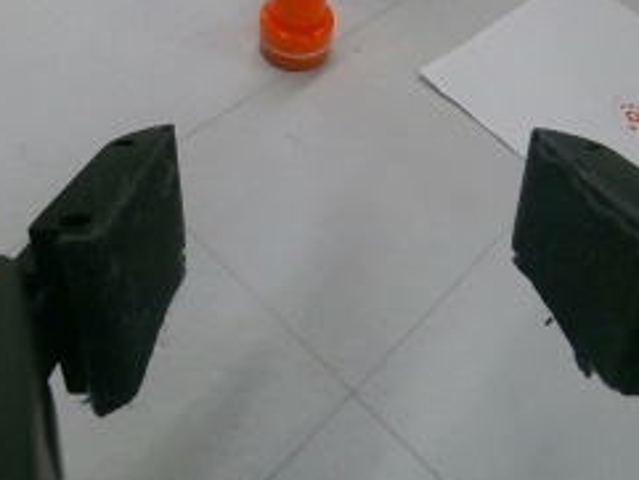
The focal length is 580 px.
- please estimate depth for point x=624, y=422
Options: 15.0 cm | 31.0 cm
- 15.0 cm
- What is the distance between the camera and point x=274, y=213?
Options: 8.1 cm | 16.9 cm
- 16.9 cm
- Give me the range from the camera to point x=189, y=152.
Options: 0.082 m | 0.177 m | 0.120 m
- 0.177 m
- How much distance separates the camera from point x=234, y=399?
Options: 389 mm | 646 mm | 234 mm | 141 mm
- 141 mm
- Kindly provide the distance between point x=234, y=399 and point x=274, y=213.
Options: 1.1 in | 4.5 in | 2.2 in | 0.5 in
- 2.2 in
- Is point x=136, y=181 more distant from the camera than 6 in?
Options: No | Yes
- No
